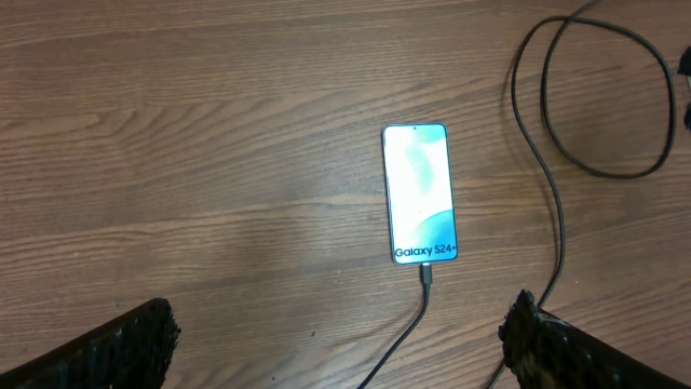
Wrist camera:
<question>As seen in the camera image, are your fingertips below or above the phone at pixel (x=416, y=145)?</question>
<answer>below</answer>
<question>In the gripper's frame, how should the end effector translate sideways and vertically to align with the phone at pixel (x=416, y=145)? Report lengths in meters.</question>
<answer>right 0.080 m and down 0.054 m</answer>
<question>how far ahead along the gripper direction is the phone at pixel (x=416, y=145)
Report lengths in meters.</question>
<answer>about 0.316 m</answer>
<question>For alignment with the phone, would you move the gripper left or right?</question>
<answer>right</answer>
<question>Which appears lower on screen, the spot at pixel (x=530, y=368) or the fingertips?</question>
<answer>the spot at pixel (x=530, y=368)</answer>
